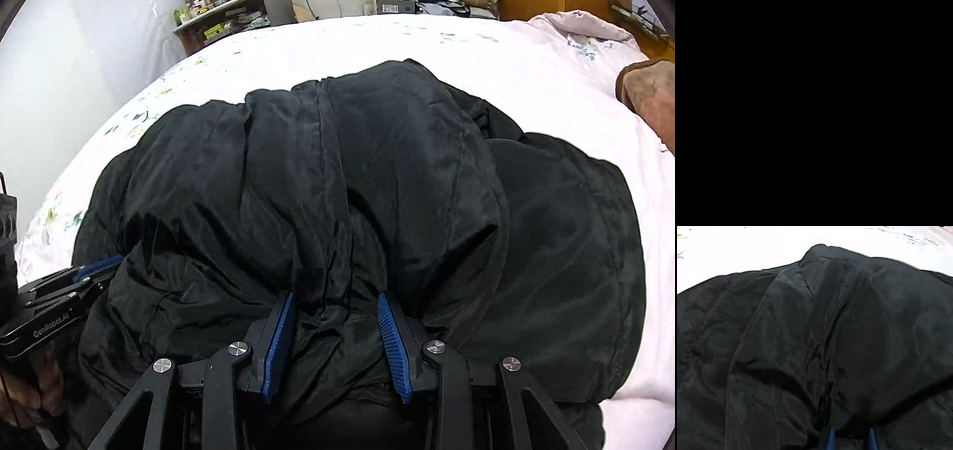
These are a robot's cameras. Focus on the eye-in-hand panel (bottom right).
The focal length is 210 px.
The coat located at (852, 348) is more remote from the camera than point (756, 448) by 0.035 metres.
The bed located at (720, 237) is more remote from the camera than point (832, 448) by 0.283 metres.
Point (834, 351) is more remote from the camera than point (752, 405) by 0.024 metres.
The depth of point (837, 407) is 0.110 metres.
From the camera's viewpoint, the farther of point (689, 390) and point (713, 241) is point (713, 241).
The straight-line distance between point (834, 351) and the bed located at (720, 237) is 0.389 metres.
